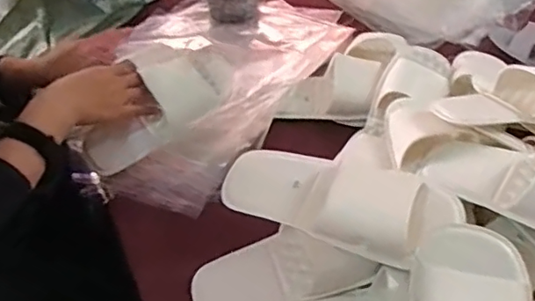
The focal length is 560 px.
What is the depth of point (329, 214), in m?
0.607
